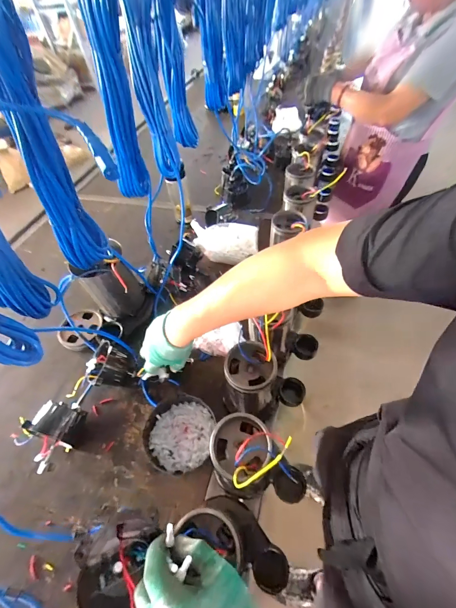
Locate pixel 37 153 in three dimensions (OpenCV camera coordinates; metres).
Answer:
(-0.236, -0.187, 0.345)

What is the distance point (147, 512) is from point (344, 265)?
1.803 feet

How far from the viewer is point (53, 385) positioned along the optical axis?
685 mm

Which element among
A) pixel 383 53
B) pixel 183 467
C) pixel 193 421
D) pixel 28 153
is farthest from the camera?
pixel 383 53

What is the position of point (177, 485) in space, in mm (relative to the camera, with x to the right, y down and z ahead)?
(-96, 349, 531)

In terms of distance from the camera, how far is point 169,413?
0.60 meters

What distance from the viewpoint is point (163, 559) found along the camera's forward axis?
28.3cm

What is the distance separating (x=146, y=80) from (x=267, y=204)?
67.9 cm

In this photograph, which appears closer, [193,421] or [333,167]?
[193,421]

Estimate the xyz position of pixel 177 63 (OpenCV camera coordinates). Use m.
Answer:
(-0.104, -0.497, 0.572)

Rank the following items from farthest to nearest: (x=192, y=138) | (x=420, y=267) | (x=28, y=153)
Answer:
(x=192, y=138) → (x=28, y=153) → (x=420, y=267)

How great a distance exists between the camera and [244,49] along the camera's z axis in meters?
0.95

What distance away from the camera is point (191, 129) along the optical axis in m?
0.68

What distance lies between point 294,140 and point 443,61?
473 mm

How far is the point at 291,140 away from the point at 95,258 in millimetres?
957

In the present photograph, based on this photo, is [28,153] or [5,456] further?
[5,456]

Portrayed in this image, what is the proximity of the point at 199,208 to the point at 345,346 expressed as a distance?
2.754 ft

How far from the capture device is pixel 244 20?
831mm

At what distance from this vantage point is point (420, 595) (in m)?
0.23

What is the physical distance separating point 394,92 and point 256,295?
0.87m

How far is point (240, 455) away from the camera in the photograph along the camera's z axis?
1.260 ft

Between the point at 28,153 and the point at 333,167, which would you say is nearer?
the point at 28,153

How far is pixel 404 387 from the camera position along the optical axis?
0.97 meters
